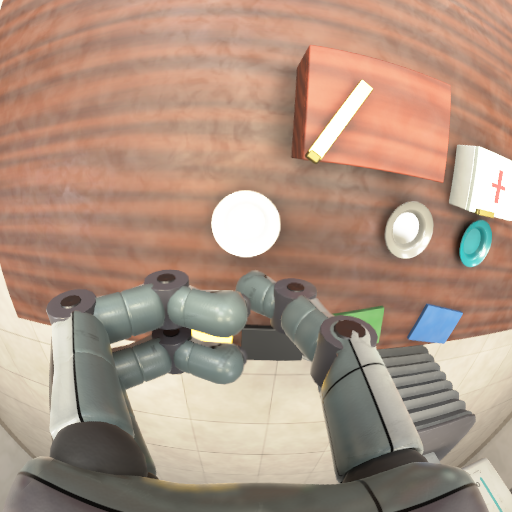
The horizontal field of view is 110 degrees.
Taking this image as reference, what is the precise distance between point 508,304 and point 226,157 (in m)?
0.79

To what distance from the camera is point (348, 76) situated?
0.24 m

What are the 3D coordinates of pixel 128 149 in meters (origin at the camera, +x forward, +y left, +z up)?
(0.354, 0.196, 0.164)

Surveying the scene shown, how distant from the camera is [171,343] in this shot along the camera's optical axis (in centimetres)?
9.0

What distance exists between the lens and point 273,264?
429 mm

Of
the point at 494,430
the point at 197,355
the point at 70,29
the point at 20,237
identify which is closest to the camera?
the point at 197,355

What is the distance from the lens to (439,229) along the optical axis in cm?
40.7

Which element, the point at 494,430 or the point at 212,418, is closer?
the point at 212,418

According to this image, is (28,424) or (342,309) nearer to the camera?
(342,309)

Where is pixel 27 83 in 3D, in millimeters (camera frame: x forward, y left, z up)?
(287, 425, 321)

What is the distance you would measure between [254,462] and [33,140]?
113.16 inches

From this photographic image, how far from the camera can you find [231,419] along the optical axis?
174.6 cm

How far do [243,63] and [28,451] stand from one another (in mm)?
6166

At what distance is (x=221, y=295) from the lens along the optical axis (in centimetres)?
8.1

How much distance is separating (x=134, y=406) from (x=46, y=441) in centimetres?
259.5

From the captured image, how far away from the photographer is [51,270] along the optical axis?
16.92 inches

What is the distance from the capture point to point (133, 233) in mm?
405

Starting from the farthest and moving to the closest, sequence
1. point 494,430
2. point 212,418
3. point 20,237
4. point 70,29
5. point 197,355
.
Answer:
point 494,430 > point 212,418 > point 20,237 > point 70,29 > point 197,355

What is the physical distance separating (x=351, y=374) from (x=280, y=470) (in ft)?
10.16

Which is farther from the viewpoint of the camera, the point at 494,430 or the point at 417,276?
the point at 494,430

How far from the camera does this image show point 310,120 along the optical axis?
0.858 ft

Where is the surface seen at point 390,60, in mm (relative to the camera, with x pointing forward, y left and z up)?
(300, -211, 307)

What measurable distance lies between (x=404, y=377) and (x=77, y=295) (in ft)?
2.39
